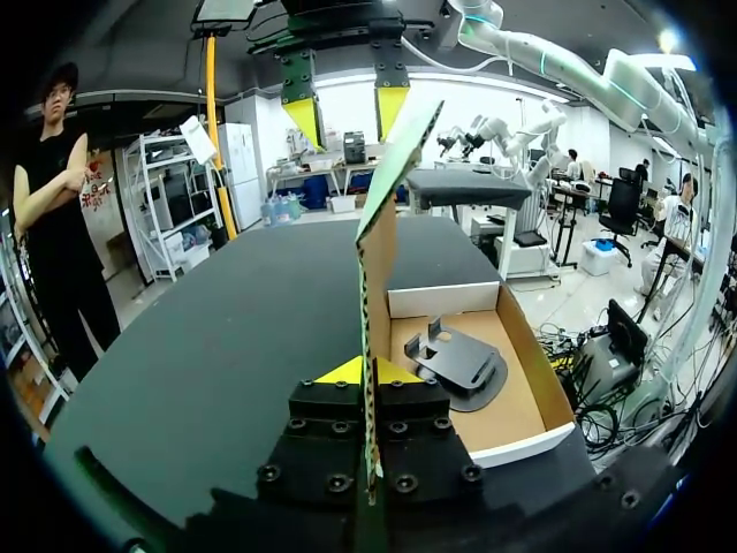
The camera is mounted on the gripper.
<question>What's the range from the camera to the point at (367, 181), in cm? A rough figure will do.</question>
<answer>About 427 centimetres.</answer>
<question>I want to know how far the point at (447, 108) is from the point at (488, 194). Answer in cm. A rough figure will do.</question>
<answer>About 392 centimetres.</answer>
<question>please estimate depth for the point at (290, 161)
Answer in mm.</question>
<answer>About 4247 millimetres.</answer>
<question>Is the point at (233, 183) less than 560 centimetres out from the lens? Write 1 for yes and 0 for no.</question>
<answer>1</answer>
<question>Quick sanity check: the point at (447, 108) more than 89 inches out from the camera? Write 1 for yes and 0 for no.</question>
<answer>1</answer>
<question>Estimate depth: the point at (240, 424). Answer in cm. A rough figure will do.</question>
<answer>About 16 centimetres.</answer>
